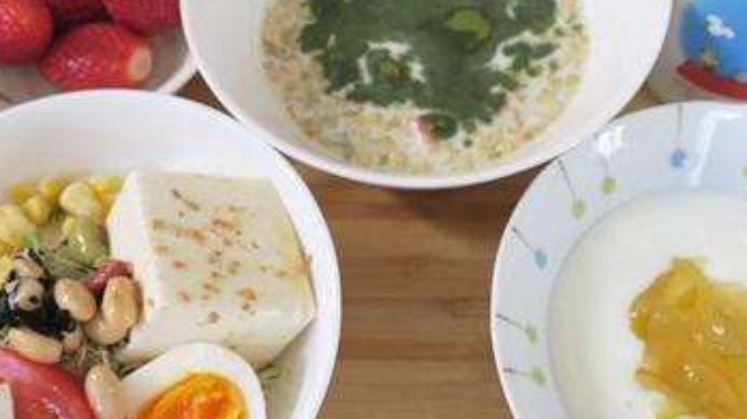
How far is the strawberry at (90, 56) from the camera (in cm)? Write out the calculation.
Edge pixels: (39, 62), (153, 56)
Real size ≈ 4.9 cm
Apparent size = √((153 − 39)² + (62 − 56)²) = 114 px
Focal length ≈ 880 px
Distance = focal length × real size / apparent size = 880 × 4.9 / 114 = 37.8 cm
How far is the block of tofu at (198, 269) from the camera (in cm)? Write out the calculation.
Edge pixels: (111, 256), (305, 256)
Real size ≈ 6.5 cm
Apparent size = 305 − 111 = 194 px
Distance = focal length × real size / apparent size = 880 × 6.5 / 194 = 29.5 cm
